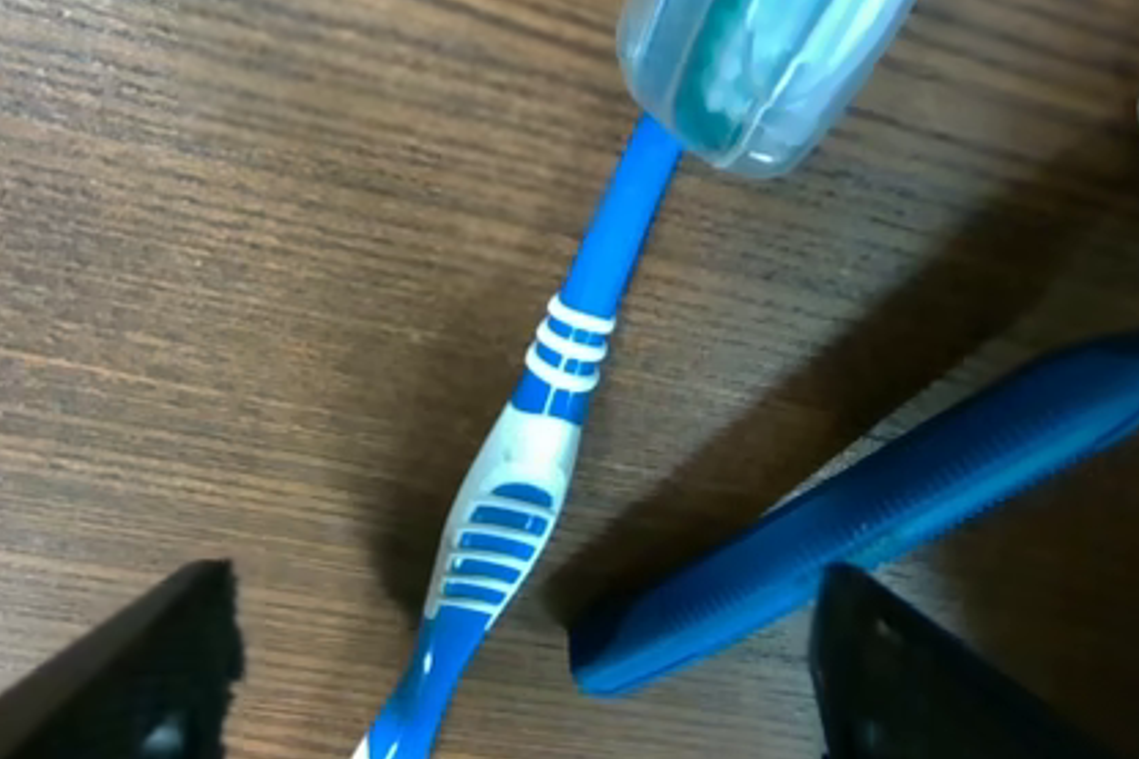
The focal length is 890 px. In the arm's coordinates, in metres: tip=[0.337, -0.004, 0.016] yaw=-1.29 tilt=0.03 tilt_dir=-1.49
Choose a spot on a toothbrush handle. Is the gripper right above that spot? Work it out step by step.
Toothbrush handle: pixel (516, 511)
Spot straight below the gripper: (519, 469)
Offset right in the picture ≈ -0.001 m
Offset up in the picture ≈ -0.007 m
Picture right, in the arm's axes = (cos(yaw), sin(yaw)) = (cos(-1.29), sin(-1.29)) = (0.277, -0.961)
Picture up, in the arm's axes = (-sin(yaw), cos(yaw)) = (0.961, 0.277)
Move = offset right × picture right + offset up × picture up = -0.001 × (0.277, -0.961) + (-0.007) × (0.961, 0.277) = (-0.007, -0.001) m
Goal = tip + move = (0.337, -0.004) + (-0.007, -0.001) = (0.330, -0.005) m
Distance to move = √((-0.007)² + (-0.001)²) = 0.007 m
Lined up (within 0.02 m)? 0.007 < 0.02, so yes
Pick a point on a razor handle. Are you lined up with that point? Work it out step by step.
Razor handle: pixel (940, 491)
Spot straight below the gripper: (519, 469)
Offset right in the picture ≈ 0.051 m
Offset up in the picture ≈ 0.003 m
Picture right, in the arm's axes = (cos(yaw), sin(yaw)) = (cos(-1.29), sin(-1.29)) = (0.277, -0.961)
Picture up, in the arm's axes = (-sin(yaw), cos(yaw)) = (0.961, 0.277)
Move = offset right × picture right + offset up × picture up = 0.051 × (0.277, -0.961) + 0.003 × (0.961, 0.277) = (0.017, -0.048) m
Goal = tip + move = (0.337, -0.004) + (0.017, -0.048) = (0.354, -0.052) m
Distance to move = √(0.017² + (-0.048)²) = 0.051 m
Lined up (within 0.02 m)? 0.051 ≥ 0.02, so no
